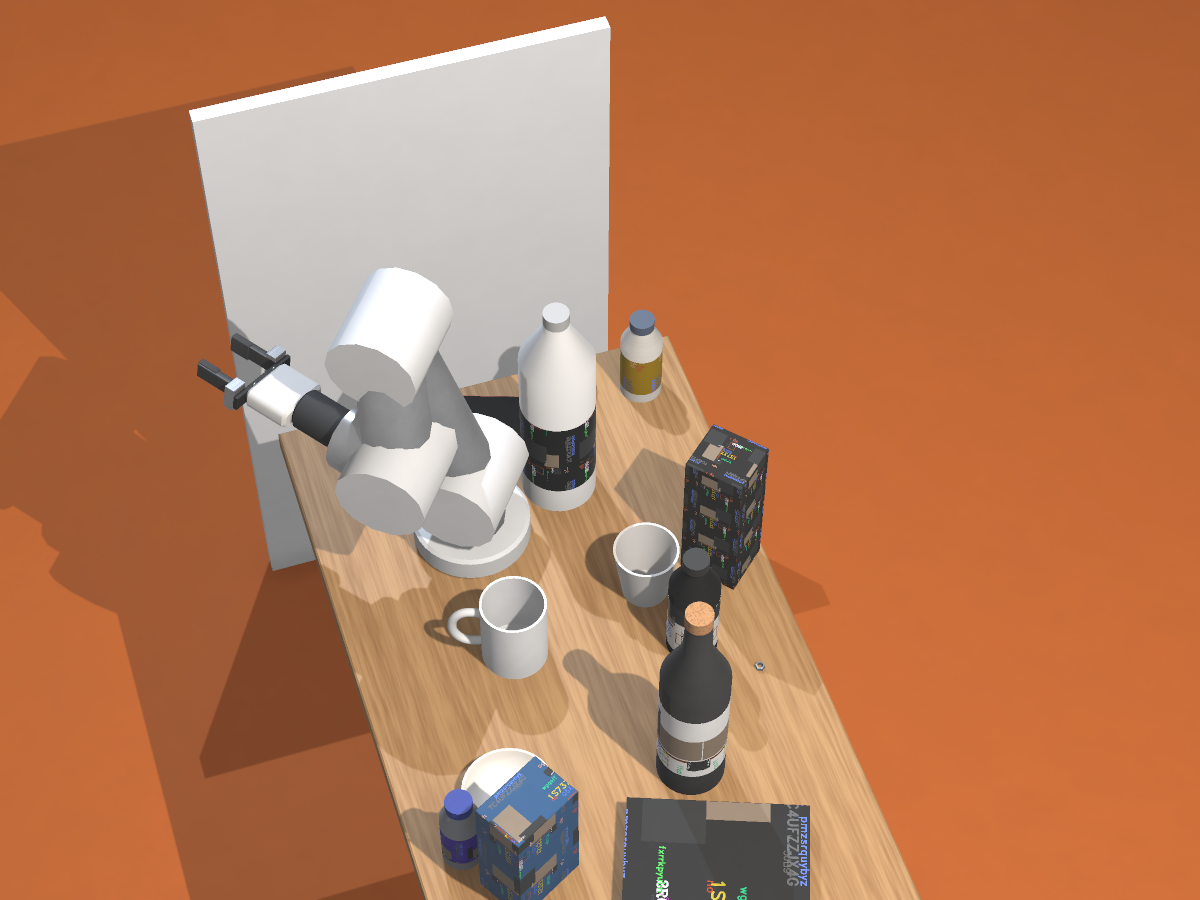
Next, the distance between the spot at (382, 882) and the box at (725, 502). Tell me briefly.
Close to 0.93 m.
What's the distance from my viewpoint to the spot at (235, 840)? Tell me briefly.
Around 3.45 m.
How far would I have to move to get from the spot at (1016, 749) to the bottle at (641, 358) in a straight line? Tell me briefly.
approx 0.92 m
What is the distance between the spot at (410, 106) and the spot at (235, 840), measured point to point? Tell me briefly.
Approximately 1.06 m.
Depth comparison between the spot at (1195, 41) and the bottle at (641, 358): which is farther? Tell me briefly.
It's the spot at (1195, 41).
Quick one: depth of the box at (725, 502)? Tell me briefly.
Estimated at 2.79 m.
For this image, is the camera closer to the spot at (478, 561) or not, when compared with the spot at (1016, 749)?
yes
Of the spot at (382, 882) and the spot at (598, 697), which sits deeper in the scene? Tell me briefly.
The more distant is the spot at (382, 882).
